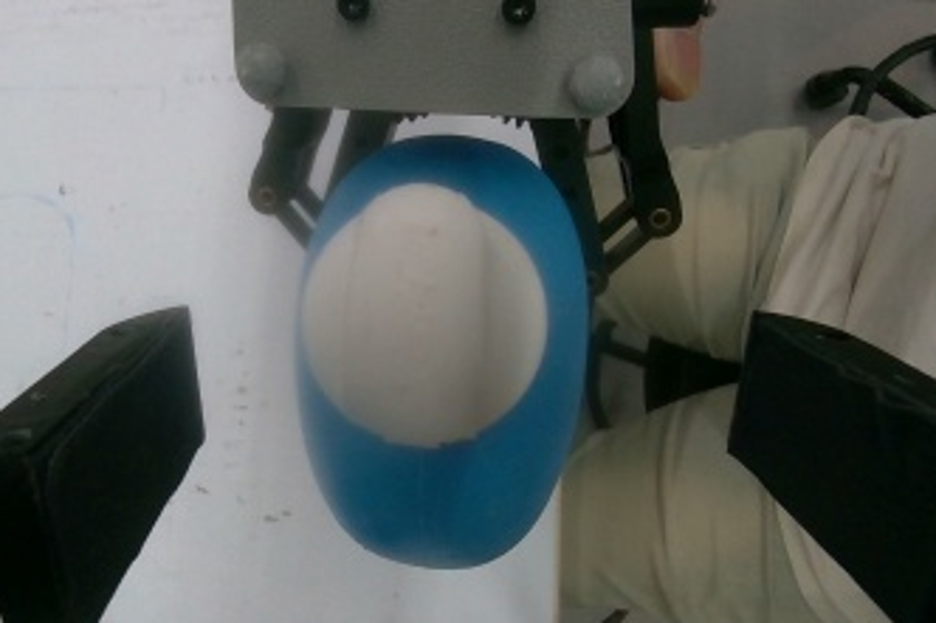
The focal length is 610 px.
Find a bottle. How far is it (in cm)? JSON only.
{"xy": [441, 511], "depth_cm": 9.8}
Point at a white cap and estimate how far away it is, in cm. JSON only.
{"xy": [427, 328], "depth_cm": 8.0}
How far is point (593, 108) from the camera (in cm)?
9.2
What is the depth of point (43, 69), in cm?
40.0
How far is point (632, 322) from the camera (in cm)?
53.5
